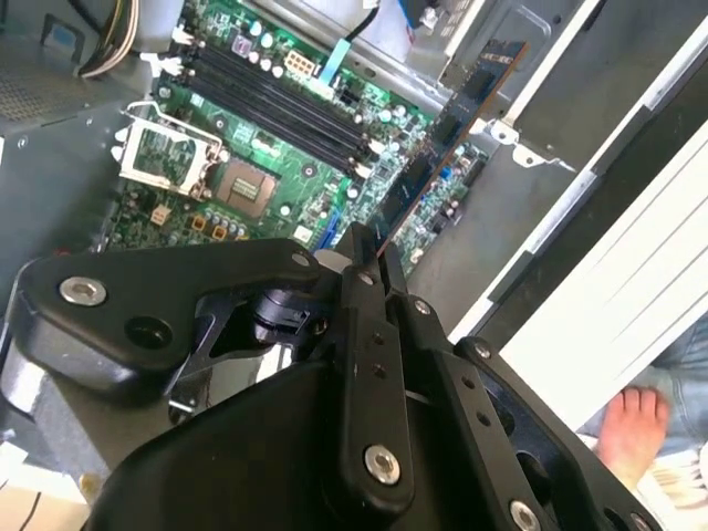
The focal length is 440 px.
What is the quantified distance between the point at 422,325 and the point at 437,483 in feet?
0.156

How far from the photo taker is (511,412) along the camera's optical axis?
3.95 inches

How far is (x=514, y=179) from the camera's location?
0.301 metres

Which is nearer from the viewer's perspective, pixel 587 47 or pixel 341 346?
pixel 341 346

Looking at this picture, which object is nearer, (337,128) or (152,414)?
(152,414)

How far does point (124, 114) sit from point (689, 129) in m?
0.326

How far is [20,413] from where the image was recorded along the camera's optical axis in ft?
0.241

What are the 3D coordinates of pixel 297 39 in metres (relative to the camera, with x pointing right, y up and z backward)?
(-0.039, 0.158, -0.304)

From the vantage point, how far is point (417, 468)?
72 millimetres

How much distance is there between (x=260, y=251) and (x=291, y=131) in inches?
9.59

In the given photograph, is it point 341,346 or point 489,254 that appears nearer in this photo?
point 341,346

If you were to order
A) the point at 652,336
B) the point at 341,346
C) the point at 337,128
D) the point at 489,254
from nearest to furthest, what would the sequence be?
the point at 341,346 → the point at 489,254 → the point at 337,128 → the point at 652,336

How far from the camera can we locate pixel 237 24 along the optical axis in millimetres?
298

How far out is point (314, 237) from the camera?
373 millimetres

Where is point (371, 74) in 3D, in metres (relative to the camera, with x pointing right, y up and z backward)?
(0.013, 0.141, -0.324)

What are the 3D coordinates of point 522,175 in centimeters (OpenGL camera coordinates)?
(11.5, 6.1, -29.5)

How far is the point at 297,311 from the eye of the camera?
0.112m

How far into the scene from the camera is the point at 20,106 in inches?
8.88

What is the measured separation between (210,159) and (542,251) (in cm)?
25.0

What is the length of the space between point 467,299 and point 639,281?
23.7 centimetres

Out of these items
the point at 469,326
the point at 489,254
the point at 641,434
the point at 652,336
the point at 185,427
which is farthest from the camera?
the point at 641,434

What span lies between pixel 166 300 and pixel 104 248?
35.2 centimetres

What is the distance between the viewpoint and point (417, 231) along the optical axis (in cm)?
37.2
